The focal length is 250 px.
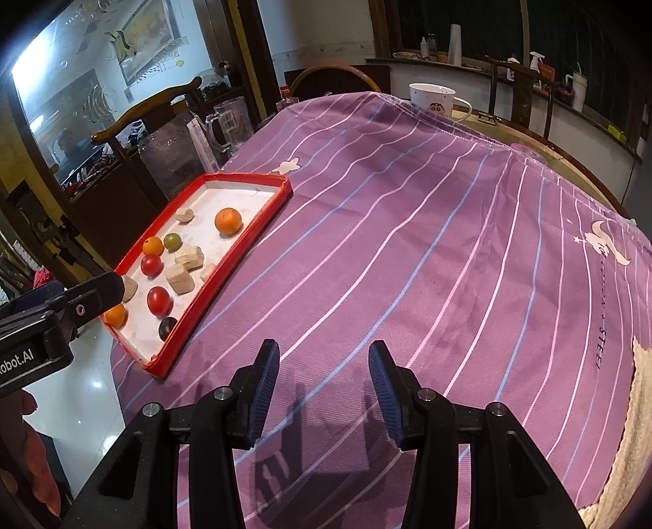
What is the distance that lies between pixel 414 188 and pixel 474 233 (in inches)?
4.33

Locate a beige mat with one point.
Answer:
[628, 439]

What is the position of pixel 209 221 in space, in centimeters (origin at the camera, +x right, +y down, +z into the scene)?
(-17.4, -9.1, 35.0)

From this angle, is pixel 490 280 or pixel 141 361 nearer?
pixel 141 361

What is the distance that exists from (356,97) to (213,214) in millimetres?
387

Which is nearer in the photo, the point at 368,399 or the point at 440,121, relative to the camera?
the point at 368,399

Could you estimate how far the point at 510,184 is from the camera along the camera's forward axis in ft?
0.973

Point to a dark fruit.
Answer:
(167, 327)

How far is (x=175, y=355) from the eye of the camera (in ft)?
0.714

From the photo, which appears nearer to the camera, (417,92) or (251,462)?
(251,462)

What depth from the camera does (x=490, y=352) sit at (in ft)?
0.588

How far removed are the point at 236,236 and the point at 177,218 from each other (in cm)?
13.8

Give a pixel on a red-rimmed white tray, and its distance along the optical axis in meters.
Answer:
(228,260), 0.260 meters

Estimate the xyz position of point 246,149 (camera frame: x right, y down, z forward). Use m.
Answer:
(-0.162, -0.281, 0.467)

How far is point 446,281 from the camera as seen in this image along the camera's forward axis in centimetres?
22.8

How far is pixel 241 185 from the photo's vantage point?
0.383 meters

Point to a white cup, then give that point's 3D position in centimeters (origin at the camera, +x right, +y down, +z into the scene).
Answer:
(431,99), at (22.0, -36.5, 37.2)

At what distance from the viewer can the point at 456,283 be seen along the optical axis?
8.88 inches

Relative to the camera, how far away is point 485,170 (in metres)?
0.318

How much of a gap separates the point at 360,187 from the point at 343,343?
223 mm

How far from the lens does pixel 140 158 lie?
0.530 meters
